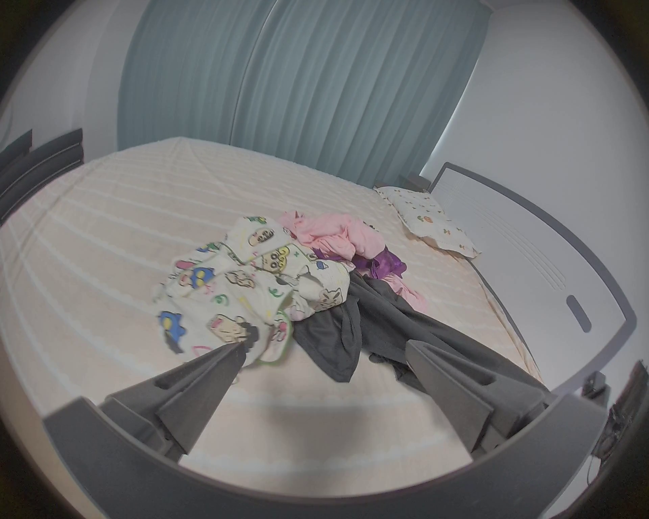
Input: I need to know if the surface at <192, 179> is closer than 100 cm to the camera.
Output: yes
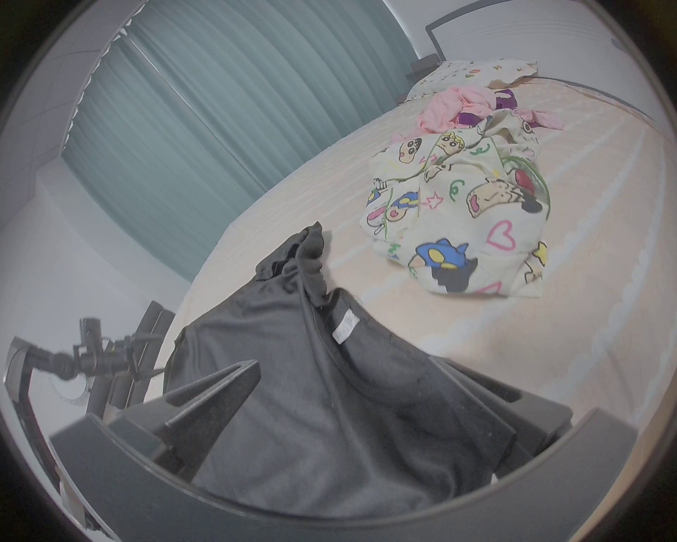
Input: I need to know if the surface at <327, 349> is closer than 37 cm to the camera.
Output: yes
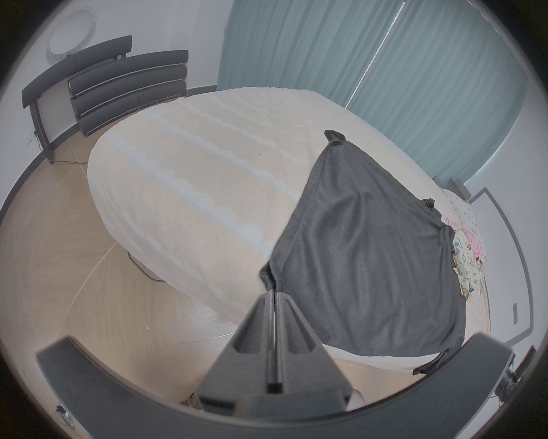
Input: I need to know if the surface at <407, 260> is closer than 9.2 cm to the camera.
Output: no
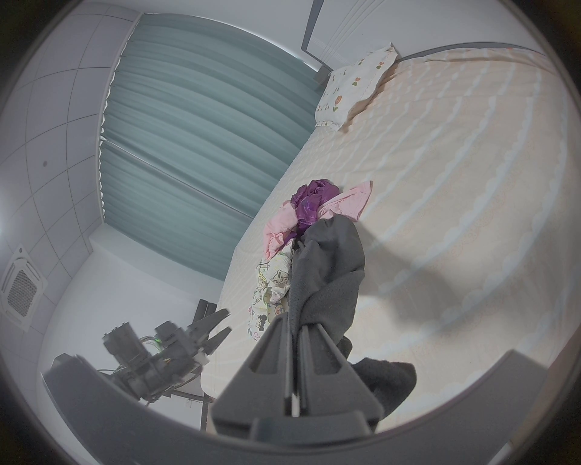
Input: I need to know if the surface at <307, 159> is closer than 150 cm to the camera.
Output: yes
